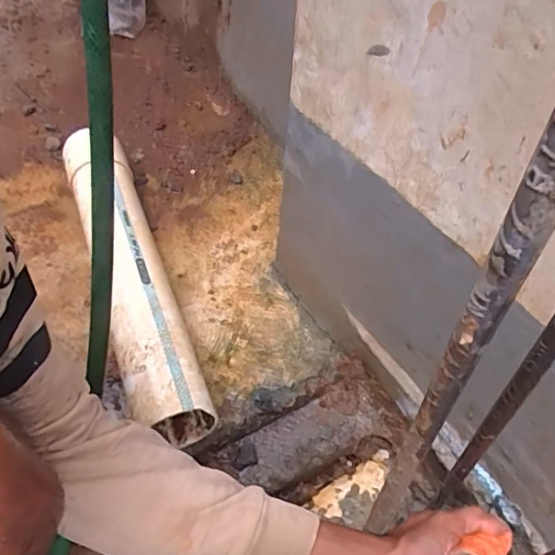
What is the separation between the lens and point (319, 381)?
0.661m

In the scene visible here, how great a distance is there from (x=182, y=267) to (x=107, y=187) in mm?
345

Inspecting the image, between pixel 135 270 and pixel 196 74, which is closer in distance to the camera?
pixel 135 270

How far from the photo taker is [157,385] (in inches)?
21.88

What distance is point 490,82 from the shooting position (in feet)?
1.086

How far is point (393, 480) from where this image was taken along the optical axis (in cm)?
30.1

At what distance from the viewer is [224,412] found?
632mm

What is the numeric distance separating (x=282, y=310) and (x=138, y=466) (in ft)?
1.222

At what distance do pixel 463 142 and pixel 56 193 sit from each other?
730 mm

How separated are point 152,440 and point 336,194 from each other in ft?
0.986

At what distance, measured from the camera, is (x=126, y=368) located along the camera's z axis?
1.909 feet

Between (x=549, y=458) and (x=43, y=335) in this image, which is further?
(x=549, y=458)

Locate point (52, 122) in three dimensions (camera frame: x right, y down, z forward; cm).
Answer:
(-44.6, -30.8, 101.9)

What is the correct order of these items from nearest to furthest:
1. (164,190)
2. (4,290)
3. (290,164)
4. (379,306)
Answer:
(4,290), (379,306), (290,164), (164,190)

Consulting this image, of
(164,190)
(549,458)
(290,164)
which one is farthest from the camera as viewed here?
(164,190)

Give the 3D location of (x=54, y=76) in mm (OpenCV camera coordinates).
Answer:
(-488, -440, 1123)

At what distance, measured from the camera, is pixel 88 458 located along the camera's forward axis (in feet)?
1.195

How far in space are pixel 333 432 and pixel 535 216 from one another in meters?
0.550

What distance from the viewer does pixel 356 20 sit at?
0.416 meters

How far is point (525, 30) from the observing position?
29.8 centimetres

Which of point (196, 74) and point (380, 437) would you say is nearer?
point (380, 437)

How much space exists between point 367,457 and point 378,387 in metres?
0.113

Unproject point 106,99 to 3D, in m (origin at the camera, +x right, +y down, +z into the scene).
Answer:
(-0.130, -0.134, 0.388)
